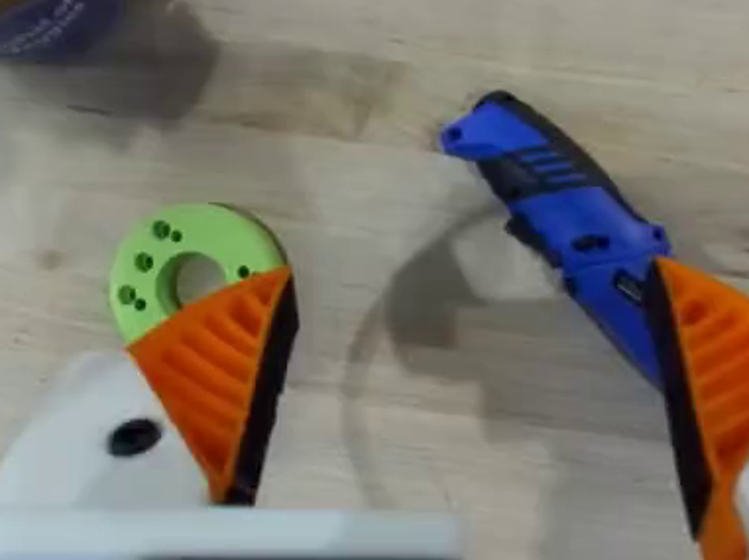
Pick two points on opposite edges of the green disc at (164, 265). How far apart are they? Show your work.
Actual size ≈ 8.4 cm
Opposite edges: (111, 293), (255, 220)
Apparent size = √((255 − 111)² + (293 − 220)²) = 161 px
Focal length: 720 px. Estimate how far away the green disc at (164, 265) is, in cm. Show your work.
Depth = focal length × actual size / apparent size = 720 × 8.4 / 161 = 37.6 cm
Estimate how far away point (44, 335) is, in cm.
39.5
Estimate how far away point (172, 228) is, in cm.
37.3
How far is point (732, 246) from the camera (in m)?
0.378
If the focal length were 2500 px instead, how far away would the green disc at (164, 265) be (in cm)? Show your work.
Depth = focal length × actual size / apparent size = 2500 × 8.4 / 161 = 130.4 cm
